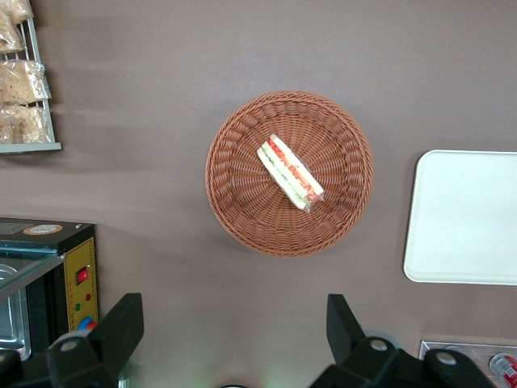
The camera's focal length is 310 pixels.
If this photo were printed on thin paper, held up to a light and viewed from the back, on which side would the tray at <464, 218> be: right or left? left
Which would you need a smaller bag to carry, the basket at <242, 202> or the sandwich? the sandwich
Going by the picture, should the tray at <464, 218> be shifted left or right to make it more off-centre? right
